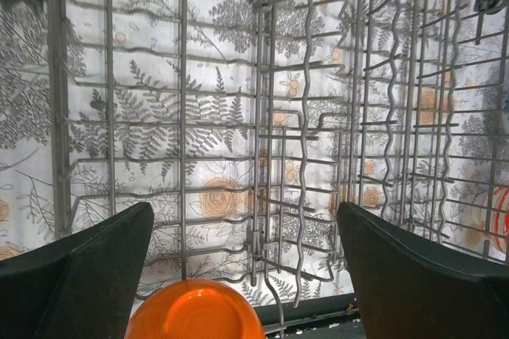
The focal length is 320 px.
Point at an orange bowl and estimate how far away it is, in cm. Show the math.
Position in the image: (196, 309)
Edge pixels: (137, 309), (253, 309)
Apparent span = 253 - 137 = 116 px
True span: about 8.4 cm
Distance from the camera = focal length * true span / apparent span = 320 * 8.4 / 116 = 23.2 cm
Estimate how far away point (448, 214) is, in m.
0.438
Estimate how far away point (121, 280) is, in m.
0.111
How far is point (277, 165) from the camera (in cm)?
32.0
